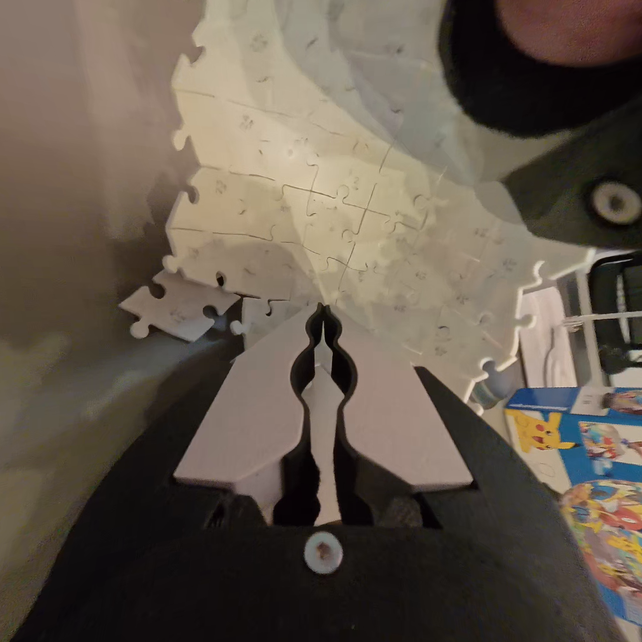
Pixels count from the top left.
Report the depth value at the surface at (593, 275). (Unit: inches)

59.1 inches

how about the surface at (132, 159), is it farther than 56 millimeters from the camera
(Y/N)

Y

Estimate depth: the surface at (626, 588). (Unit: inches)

9.6 inches

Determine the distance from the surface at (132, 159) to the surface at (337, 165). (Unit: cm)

7.8 centimeters

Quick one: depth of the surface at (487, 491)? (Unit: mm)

61 millimeters

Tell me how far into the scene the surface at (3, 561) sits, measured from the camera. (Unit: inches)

3.2 inches

